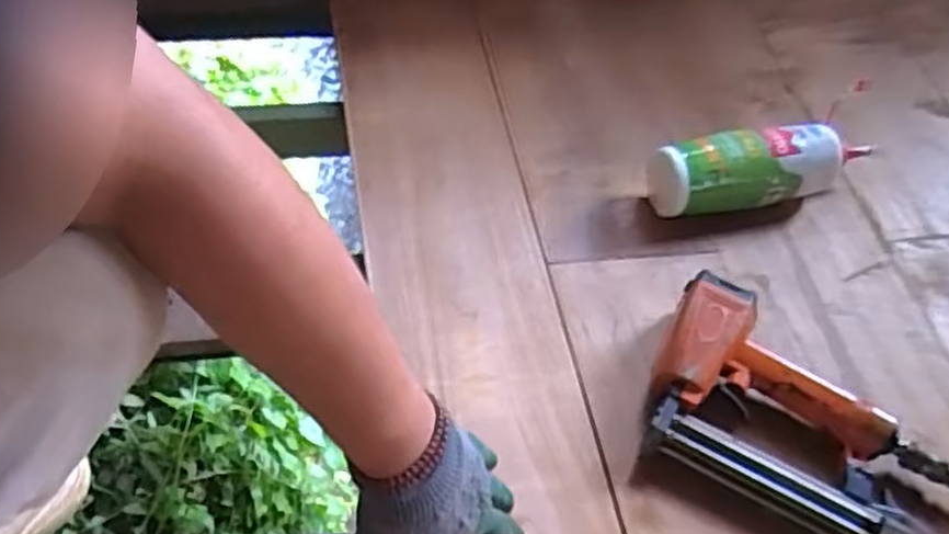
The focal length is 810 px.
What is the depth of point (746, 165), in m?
0.788
